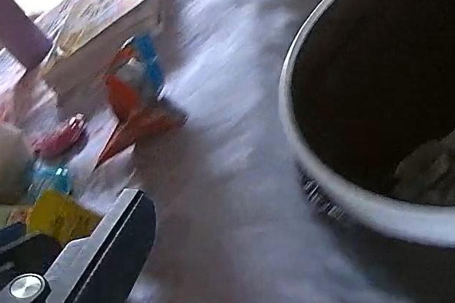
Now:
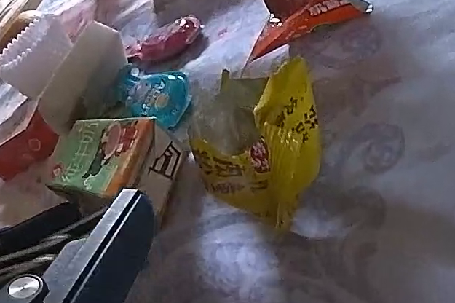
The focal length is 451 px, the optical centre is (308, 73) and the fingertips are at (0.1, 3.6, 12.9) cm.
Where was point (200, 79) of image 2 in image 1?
[79, 173]
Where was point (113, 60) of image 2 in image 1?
[20, 156]
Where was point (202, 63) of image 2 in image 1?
[82, 158]
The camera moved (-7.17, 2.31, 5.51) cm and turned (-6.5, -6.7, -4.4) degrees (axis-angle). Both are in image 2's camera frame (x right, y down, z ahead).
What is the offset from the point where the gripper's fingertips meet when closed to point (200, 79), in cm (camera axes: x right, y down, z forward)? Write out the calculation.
Same point in image 1: (79, 173)
Lens distortion: too large to triangulate
Depth ≈ 25.5 cm
Right of the camera = (x - centre x) × depth / focal length = (200 - 308) × 25.5 / 451 = -6.1 cm
Down from the camera = (y - centre y) × depth / focal length = (79 - 73) × 25.5 / 451 = 0.3 cm
Offset = (right, down, depth) - fingertips = (-6.1, 0.3, 25.5) - (0.1, 3.6, 12.9) = (-6.2, -3.3, 12.6) cm
Between the fingers? no
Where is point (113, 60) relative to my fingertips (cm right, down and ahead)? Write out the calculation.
Same point in image 1: (20, 156)
Lens distortion: too large to triangulate
Depth ≈ 30.2 cm
Right of the camera ≈ -14.0 cm
Down from the camera ≈ -0.9 cm
Offset = (right, down, depth) - fingertips = (-14.0, -0.9, 30.2) - (0.1, 3.6, 12.9) = (-14.1, -4.5, 17.3) cm
Between the fingers? no
